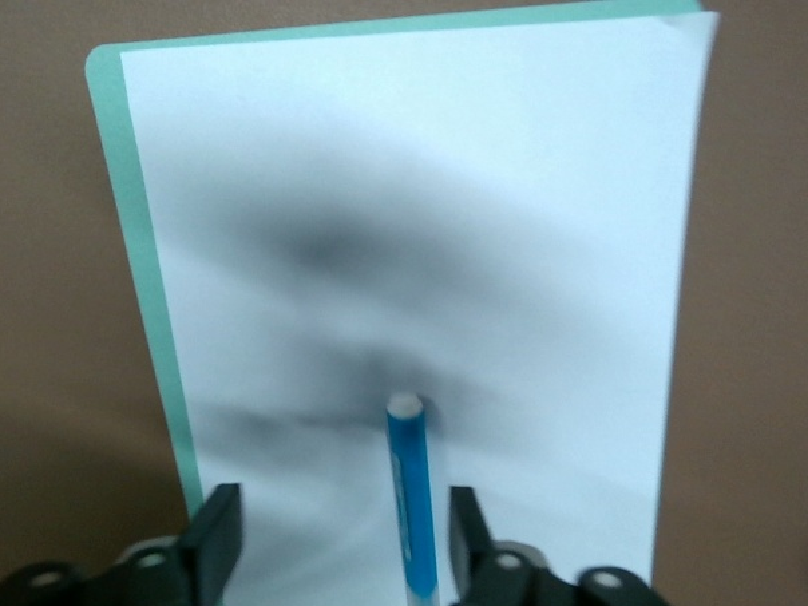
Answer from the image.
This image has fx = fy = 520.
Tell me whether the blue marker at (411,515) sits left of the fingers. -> no
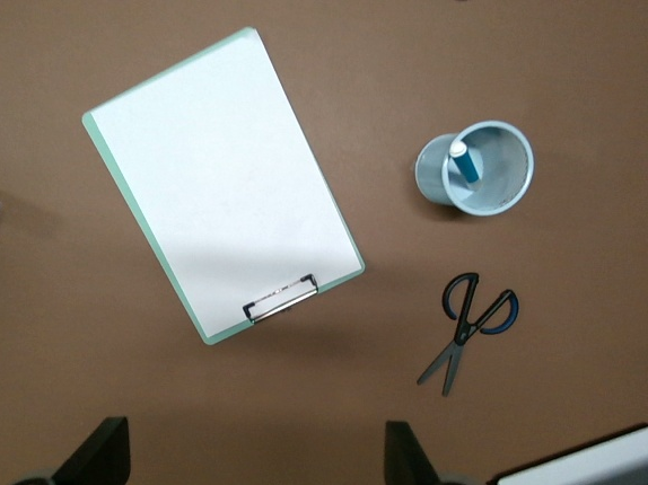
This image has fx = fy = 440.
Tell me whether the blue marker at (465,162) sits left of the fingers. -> no
